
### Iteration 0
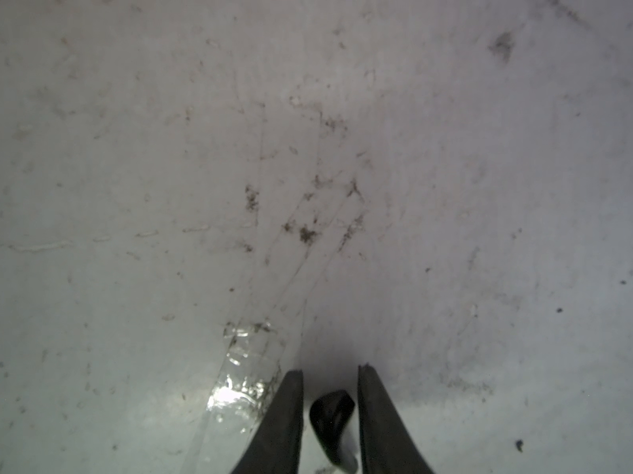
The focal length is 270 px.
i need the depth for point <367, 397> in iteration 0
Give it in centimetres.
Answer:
7.8 centimetres.

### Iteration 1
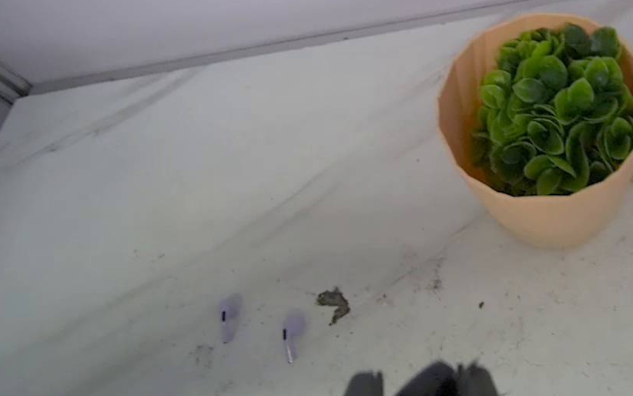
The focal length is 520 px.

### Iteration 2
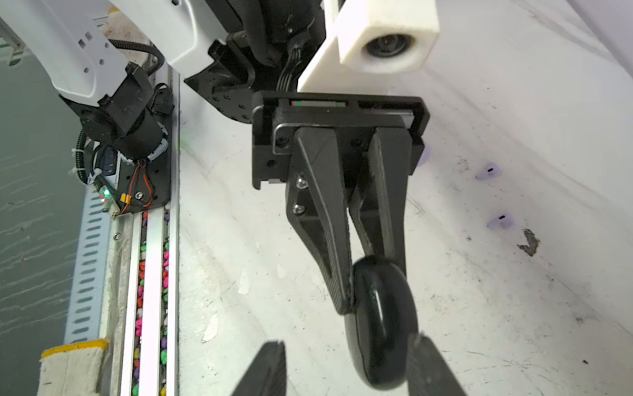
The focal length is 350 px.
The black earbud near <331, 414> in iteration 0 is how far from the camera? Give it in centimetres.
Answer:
9.6 centimetres.
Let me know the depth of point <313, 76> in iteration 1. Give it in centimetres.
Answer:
57.7 centimetres.

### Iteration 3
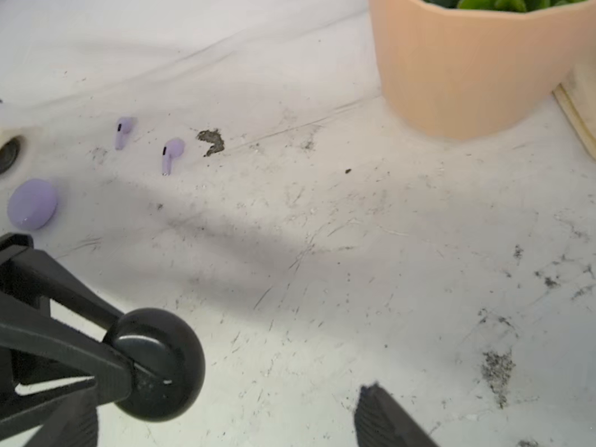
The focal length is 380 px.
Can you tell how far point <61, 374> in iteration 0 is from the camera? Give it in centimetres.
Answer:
9.7 centimetres.

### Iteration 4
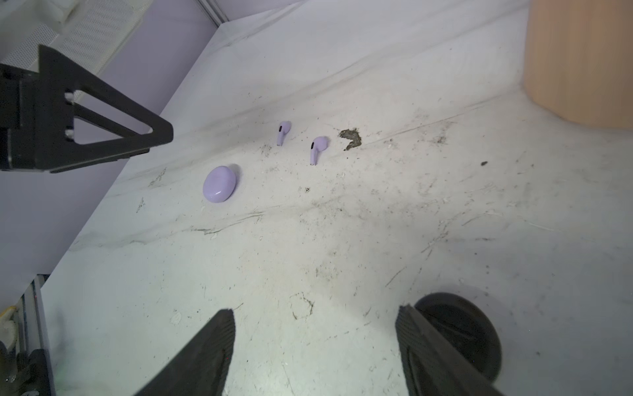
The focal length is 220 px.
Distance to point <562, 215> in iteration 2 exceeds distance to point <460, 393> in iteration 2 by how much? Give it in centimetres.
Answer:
36.3 centimetres.
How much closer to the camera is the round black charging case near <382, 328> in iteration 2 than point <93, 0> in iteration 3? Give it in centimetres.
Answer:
30.3 centimetres.
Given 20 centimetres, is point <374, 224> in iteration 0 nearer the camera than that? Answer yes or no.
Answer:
Yes.
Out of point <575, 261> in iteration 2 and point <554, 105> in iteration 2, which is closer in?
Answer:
Point <575, 261> in iteration 2.
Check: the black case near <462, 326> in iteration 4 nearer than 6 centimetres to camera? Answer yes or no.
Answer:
No.
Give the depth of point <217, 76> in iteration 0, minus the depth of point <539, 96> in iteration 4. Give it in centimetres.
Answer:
-8.4 centimetres.
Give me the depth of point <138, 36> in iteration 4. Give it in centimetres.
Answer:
50.9 centimetres.
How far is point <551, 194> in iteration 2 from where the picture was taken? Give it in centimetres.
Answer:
45.0 centimetres.
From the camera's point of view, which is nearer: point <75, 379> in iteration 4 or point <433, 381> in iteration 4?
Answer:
Point <433, 381> in iteration 4.
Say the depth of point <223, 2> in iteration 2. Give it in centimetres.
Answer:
22.1 centimetres.
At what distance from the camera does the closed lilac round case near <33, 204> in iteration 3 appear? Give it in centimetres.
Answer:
32.3 centimetres.
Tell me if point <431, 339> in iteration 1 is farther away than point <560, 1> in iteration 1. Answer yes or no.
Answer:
No.
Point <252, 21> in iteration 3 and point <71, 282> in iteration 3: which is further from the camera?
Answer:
Point <252, 21> in iteration 3.
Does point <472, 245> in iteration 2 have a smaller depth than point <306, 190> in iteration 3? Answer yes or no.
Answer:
No.
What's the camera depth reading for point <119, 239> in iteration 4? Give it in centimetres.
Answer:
39.1 centimetres.
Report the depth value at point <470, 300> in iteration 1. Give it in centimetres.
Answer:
40.6 centimetres.
